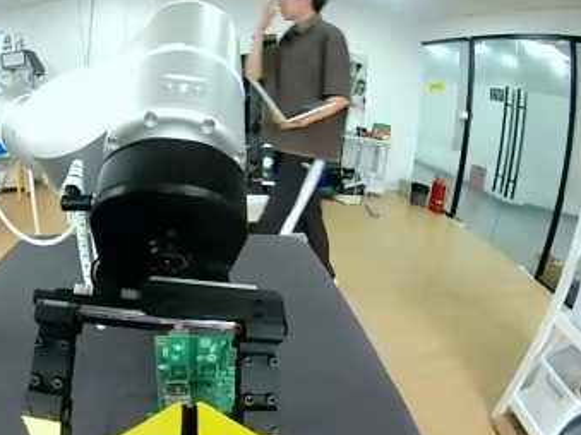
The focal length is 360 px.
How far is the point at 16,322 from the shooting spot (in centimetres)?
41.3

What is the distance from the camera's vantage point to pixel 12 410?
0.269 m

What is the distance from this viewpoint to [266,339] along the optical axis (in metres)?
0.181

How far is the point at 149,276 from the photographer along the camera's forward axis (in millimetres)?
171

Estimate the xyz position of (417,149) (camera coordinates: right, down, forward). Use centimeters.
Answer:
(181.6, -98.7, 486.5)

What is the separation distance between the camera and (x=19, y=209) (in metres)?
2.910

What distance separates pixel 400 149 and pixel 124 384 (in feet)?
16.081

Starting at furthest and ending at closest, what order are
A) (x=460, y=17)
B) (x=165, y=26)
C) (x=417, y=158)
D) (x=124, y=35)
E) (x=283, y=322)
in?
1. (x=417, y=158)
2. (x=460, y=17)
3. (x=124, y=35)
4. (x=165, y=26)
5. (x=283, y=322)

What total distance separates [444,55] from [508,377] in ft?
13.185

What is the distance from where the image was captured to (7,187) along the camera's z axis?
132.79 inches

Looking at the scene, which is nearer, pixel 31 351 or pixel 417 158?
pixel 31 351

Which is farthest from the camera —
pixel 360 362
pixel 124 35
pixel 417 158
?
pixel 417 158

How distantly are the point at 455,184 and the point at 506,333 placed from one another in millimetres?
2694

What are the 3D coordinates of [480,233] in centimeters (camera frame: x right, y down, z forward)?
(229.2, 9.7, 390.3)

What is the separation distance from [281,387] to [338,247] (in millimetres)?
2496

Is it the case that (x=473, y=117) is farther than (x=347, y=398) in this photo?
Yes

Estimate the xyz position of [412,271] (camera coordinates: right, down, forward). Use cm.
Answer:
(92.1, 36.6, 258.7)

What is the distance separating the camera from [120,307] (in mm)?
171

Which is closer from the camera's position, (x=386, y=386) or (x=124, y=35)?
(x=386, y=386)

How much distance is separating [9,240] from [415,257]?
10.923 feet

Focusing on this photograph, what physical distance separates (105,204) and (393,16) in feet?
16.759

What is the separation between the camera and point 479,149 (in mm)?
3936

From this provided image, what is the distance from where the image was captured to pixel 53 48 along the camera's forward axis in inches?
129.55
